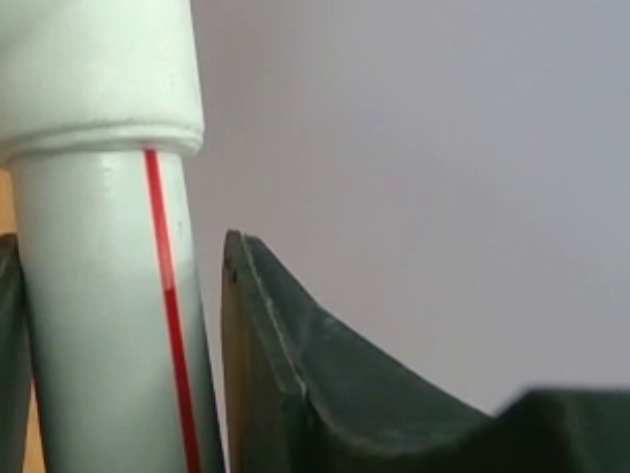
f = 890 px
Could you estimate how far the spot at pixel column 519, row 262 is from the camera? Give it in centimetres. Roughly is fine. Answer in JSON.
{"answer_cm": 53}
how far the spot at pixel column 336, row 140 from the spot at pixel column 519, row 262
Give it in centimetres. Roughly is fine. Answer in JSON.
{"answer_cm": 13}
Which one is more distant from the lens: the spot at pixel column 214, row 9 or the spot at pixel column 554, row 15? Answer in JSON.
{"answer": "spot at pixel column 214, row 9"}
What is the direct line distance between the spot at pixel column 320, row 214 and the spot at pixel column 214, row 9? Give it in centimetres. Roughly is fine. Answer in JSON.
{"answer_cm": 16}
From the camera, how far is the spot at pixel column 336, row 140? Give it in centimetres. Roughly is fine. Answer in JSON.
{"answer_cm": 57}
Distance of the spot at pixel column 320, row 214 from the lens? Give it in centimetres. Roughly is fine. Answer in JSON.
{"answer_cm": 59}
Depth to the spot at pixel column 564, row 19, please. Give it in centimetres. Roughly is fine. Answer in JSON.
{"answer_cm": 49}
